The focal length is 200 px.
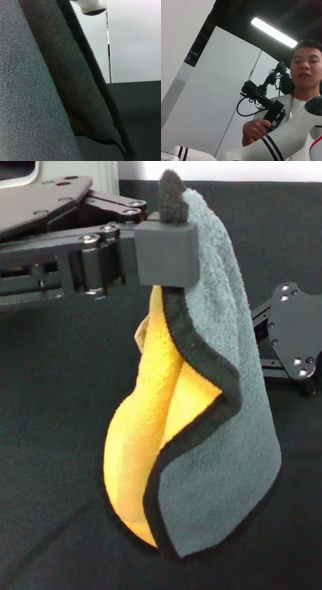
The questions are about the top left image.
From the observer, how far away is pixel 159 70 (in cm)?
69.1

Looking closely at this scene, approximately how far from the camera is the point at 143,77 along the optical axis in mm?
706

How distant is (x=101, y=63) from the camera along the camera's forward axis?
0.703 metres

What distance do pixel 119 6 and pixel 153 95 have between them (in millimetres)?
290

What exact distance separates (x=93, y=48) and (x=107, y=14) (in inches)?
4.56

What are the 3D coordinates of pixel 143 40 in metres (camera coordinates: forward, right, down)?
(0.658, 0.204, -0.131)

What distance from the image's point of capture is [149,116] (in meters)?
0.516

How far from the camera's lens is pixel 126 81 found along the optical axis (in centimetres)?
71.7

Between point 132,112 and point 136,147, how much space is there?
13.7 centimetres

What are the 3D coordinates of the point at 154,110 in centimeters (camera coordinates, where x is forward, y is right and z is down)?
(53.7, 19.7, 8.0)

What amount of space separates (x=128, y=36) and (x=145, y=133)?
13.00 inches

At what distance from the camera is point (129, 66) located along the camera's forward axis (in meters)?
0.695

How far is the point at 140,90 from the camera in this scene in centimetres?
65.0

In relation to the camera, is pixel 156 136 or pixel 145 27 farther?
pixel 145 27

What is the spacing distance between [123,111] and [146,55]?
238 millimetres

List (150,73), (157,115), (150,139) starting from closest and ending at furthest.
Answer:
(150,139)
(157,115)
(150,73)

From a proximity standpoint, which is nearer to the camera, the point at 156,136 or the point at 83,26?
the point at 156,136

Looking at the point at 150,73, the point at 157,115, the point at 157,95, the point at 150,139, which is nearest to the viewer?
the point at 150,139

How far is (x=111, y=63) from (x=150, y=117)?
0.253 metres

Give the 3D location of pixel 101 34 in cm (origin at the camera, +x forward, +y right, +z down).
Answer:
(66.3, 6.9, -15.2)

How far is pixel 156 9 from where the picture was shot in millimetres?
621

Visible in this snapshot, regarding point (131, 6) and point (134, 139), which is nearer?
point (134, 139)

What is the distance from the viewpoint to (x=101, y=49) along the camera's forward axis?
2.238 ft
